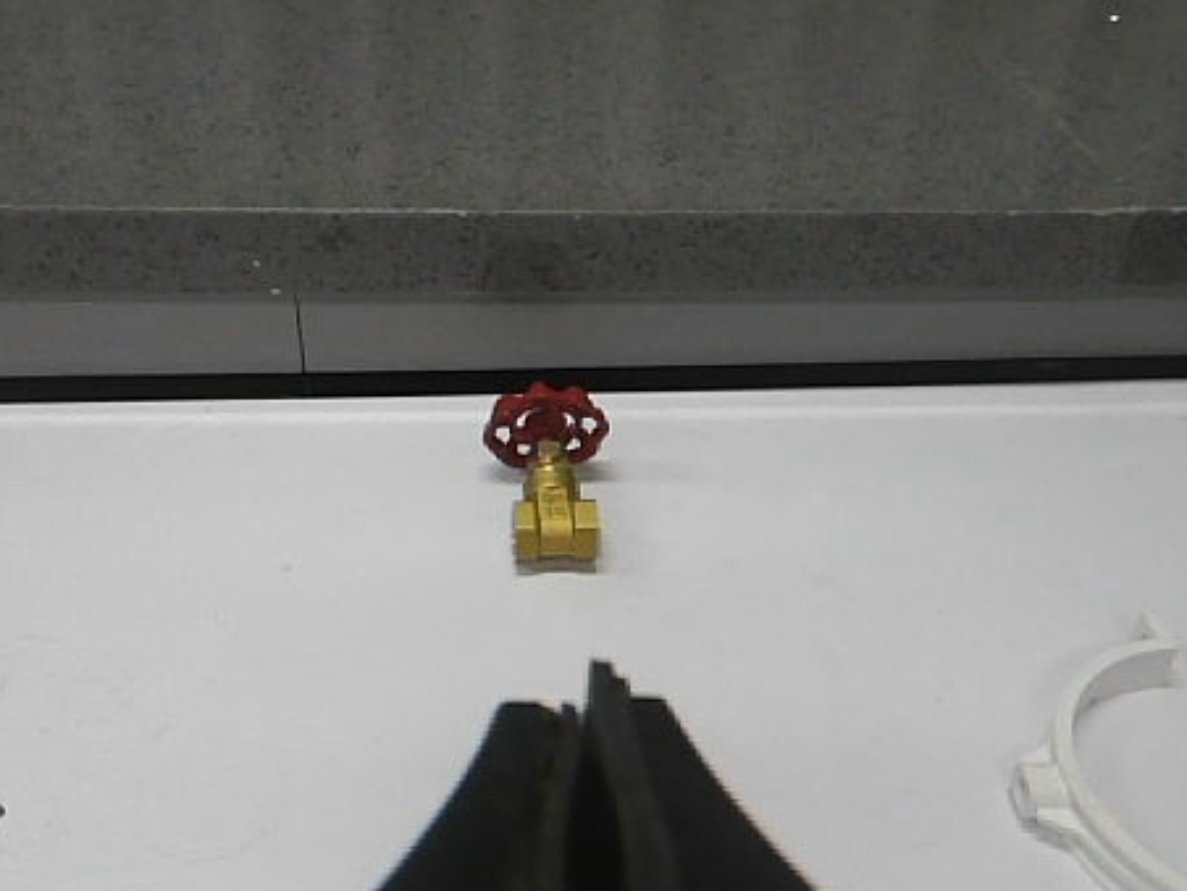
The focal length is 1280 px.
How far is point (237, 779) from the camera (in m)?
0.425
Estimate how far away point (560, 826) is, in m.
0.098
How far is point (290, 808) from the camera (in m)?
0.418
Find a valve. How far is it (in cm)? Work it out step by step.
Location: (550, 429)
Endpoints: (546, 385), (546, 558)
Apparent size = 558 − 385 = 173 px
Physical size ≈ 7.3 cm
Depth = focal length × physical size ÷ apparent size = 1280 × 7.3 ÷ 173 = 54.0 cm
